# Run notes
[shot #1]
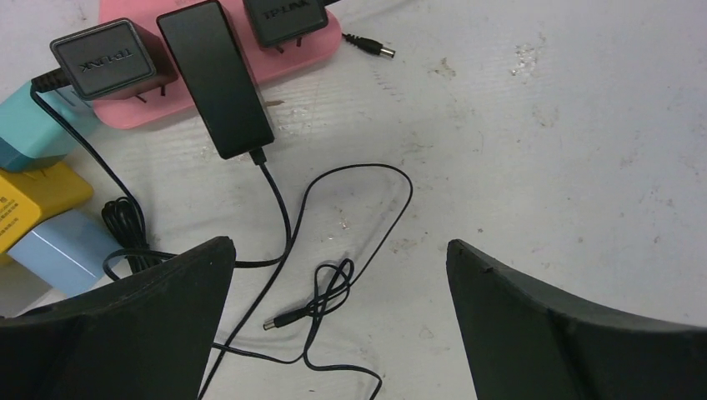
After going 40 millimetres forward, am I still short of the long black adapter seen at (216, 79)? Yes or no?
yes
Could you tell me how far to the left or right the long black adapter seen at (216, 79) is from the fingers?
60 millimetres left
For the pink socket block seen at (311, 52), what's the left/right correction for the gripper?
20 millimetres left
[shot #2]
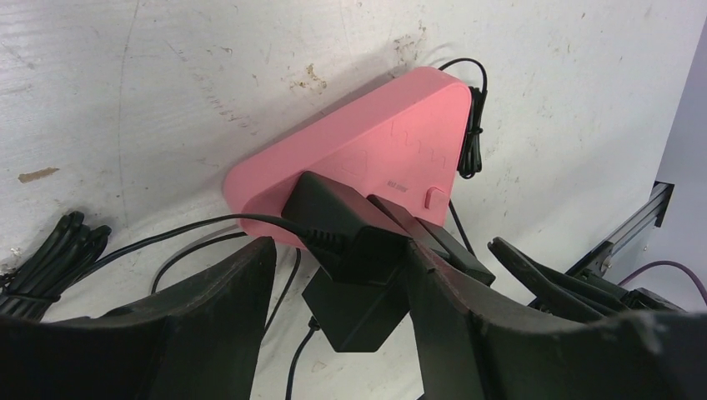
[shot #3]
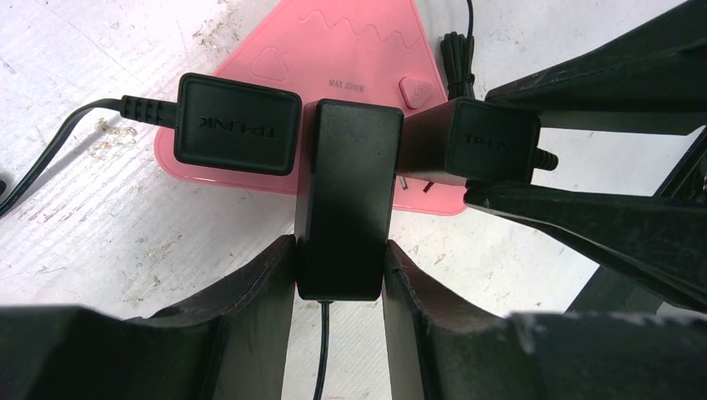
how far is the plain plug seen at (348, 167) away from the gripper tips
around 42 millimetres
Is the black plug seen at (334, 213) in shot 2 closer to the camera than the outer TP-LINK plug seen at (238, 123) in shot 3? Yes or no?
no
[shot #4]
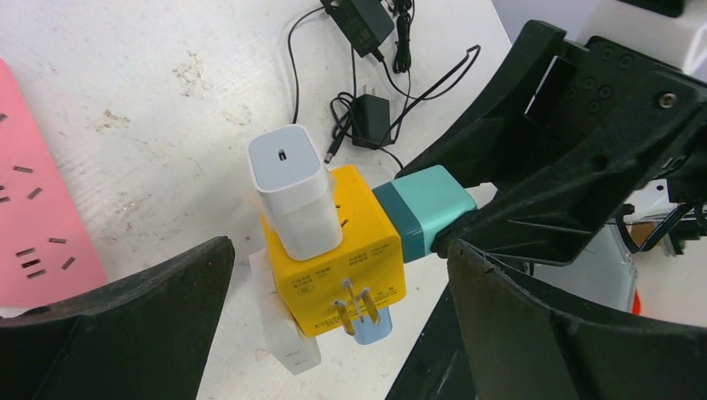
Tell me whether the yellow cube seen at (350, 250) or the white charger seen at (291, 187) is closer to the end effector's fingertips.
the yellow cube
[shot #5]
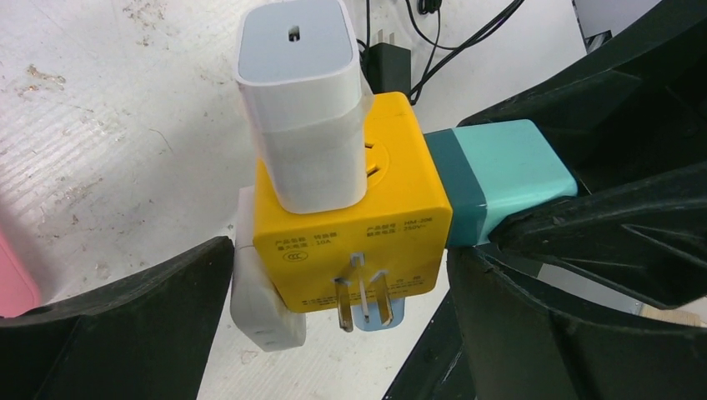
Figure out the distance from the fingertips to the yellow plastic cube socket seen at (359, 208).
around 50 millimetres
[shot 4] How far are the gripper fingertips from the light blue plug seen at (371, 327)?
around 75 millimetres
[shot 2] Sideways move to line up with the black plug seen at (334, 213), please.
2 millimetres left
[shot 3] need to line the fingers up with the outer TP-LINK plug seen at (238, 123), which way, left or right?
left
